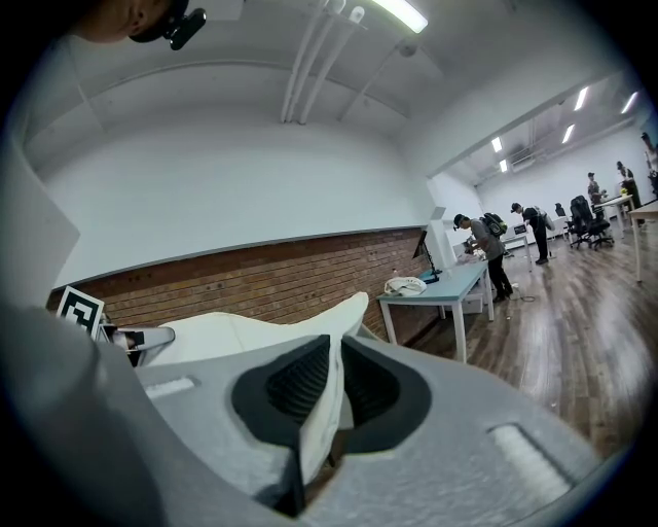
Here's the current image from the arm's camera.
point column 203, row 224 observed depth: 83 centimeters
point column 459, row 202 depth value: 303 centimeters
point column 263, row 292 compared to point column 448, row 274, nearer: Point column 263, row 292
distance camera to point column 331, row 147: 149 centimeters
camera-nearest of point column 425, row 187 and point column 315, row 133: Point column 315, row 133
real distance point column 315, row 133 to point column 263, row 292: 171 centimeters
line length point column 459, row 202 to point column 425, row 187: 203 centimeters
